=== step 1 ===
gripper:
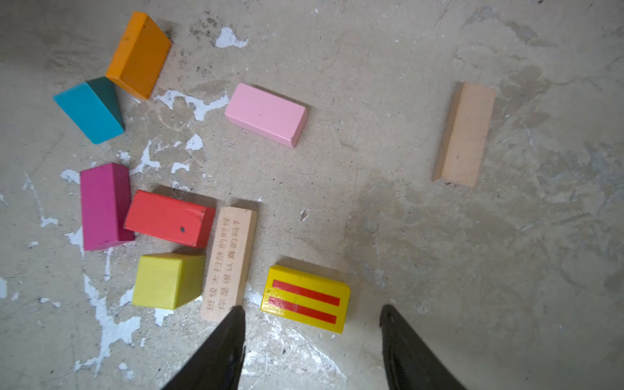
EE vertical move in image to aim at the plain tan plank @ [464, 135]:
Up
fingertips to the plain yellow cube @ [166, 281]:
106 mm
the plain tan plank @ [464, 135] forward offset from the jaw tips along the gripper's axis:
99 mm
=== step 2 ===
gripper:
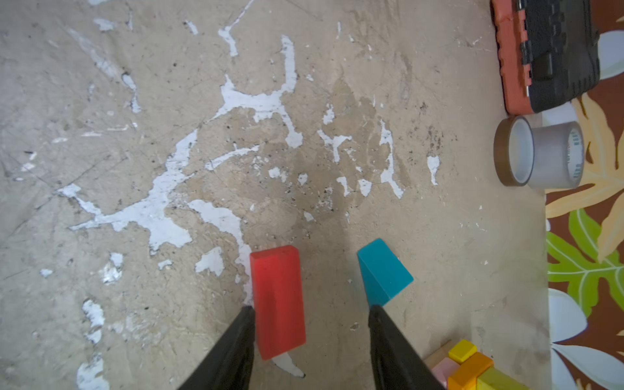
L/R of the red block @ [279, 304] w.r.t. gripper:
Left
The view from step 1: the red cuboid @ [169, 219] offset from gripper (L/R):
Left: 105 mm
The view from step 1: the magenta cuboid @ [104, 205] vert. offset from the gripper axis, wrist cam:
Up: 4 mm
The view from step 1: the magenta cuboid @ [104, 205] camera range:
169 mm
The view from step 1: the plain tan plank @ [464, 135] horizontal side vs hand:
Right
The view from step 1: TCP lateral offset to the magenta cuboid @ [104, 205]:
Left: 157 mm
